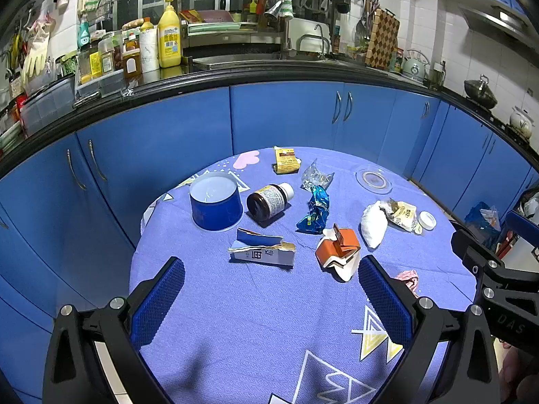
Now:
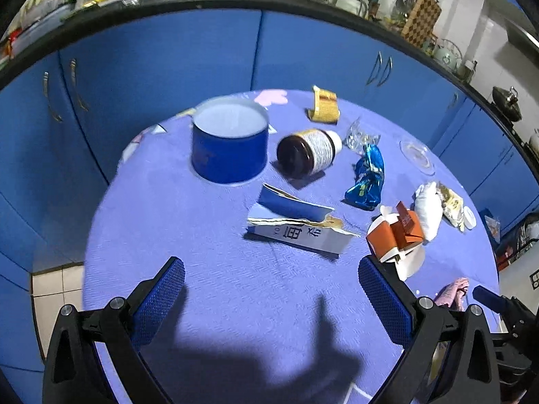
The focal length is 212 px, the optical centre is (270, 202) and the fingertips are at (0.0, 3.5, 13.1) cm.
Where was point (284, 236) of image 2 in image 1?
[253, 258]
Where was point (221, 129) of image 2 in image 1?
[206, 197]
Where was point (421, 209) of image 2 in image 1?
[363, 225]
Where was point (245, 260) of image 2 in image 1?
[231, 275]
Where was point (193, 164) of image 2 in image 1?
[194, 220]
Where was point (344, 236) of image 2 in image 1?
[288, 253]
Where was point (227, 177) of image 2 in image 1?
[216, 226]
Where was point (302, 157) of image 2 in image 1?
[261, 207]
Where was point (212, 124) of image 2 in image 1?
[201, 194]
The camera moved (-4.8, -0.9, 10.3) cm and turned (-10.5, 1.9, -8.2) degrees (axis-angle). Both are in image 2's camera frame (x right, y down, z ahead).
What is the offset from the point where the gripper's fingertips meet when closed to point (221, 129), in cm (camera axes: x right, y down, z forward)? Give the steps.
Match in image 1: (206, 197)
Lens distortion: small
Without the rotation = (206, 197) rotated by (10.5, -1.9, 8.2) degrees = (201, 147)
Parallax in x = 201 - 221 = -20 px
Pixels from centre = 201 - 270 = -69 px
Depth = (focal length * move right - pixels from centre * move ahead) / parallax = (212 * (-4.8) - (-69) * 10.3) / (-20) = (-1017.6 - (-710.7)) / (-20) = -306.9 / (-20) = 15.3 cm
Right of the camera ≈ -3.8 cm
Down from the camera ≈ -5.6 cm
Offset = (right, down, depth) - fingertips = (-3.8, -5.6, 15.3) - (0.0, 3.5, 13.1) = (-3.8, -9.1, 2.2) cm
Between the fingers? no
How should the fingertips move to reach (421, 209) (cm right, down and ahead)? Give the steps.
Match in image 1: (363, 225)
Lens distortion: too large to triangulate
Depth by eye ≈ 20.4 cm
Right of the camera ≈ 17.8 cm
Down from the camera ≈ 0.9 cm
Offset = (right, down, depth) - fingertips = (17.8, 0.9, 20.4) - (0.0, 3.5, 13.1) = (17.8, -2.6, 7.3) cm
Between the fingers? no
